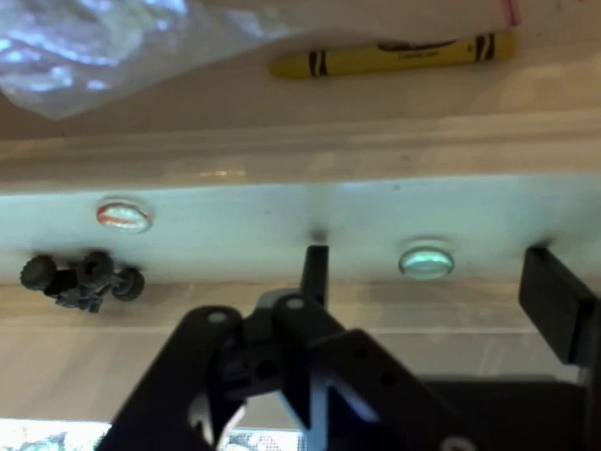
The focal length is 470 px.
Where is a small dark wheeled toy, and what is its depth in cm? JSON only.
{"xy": [83, 280], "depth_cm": 17.3}
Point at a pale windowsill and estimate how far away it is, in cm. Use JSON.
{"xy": [232, 216], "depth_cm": 14.4}
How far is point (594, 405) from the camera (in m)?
0.077
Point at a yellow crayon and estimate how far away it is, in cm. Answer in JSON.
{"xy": [393, 57], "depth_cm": 17.0}
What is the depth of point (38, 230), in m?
0.159
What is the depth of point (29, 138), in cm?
19.5
